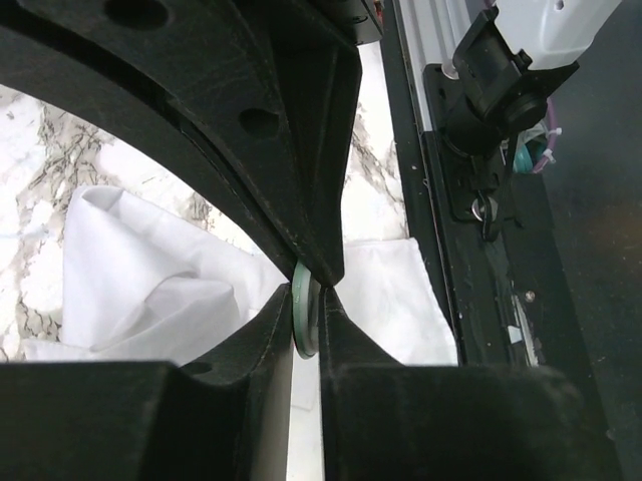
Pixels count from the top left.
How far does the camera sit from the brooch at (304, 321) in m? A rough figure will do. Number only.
0.13
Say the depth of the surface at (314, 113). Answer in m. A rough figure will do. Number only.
0.11
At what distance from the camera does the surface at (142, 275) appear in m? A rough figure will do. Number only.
0.30
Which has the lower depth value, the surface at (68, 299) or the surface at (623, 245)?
surface at (68, 299)
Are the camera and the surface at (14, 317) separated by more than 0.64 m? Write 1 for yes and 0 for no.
0
